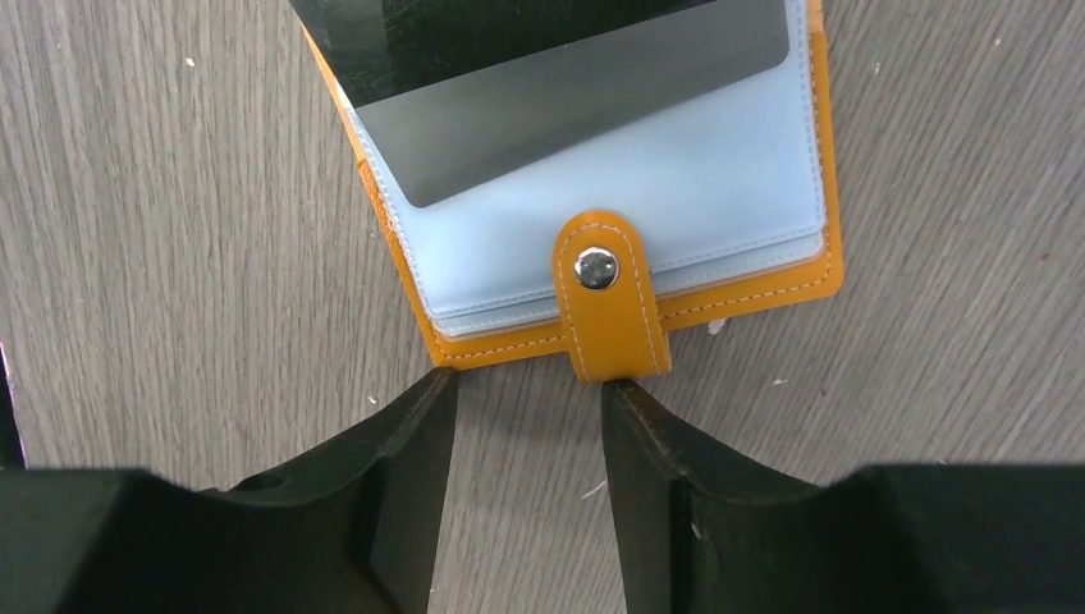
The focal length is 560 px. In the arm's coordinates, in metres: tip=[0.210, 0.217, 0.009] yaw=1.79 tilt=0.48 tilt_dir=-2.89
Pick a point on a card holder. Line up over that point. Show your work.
Card holder: at (710, 175)
Going straight down, the gripper lands at: (524, 378)
Error right in the picture ≈ 0.041 m
Error up in the picture ≈ 0.056 m
Picture right, in the arm's axes = (cos(yaw), sin(yaw)) = (cos(1.79), sin(1.79)) = (-0.217, 0.976)
Picture up, in the arm's axes = (-sin(yaw), cos(yaw)) = (-0.976, -0.217)
Move = error right × picture right + error up × picture up = 0.041 × (-0.217, 0.976) + 0.056 × (-0.976, -0.217) = (-0.064, 0.028) m
Goal = tip + move = (0.210, 0.217) + (-0.064, 0.028) = (0.146, 0.245) m
Length of the move = √((-0.064)² + 0.028²) = 0.070 m
Lined up already (within 0.02 m)? 0.070 ≥ 0.02, so no
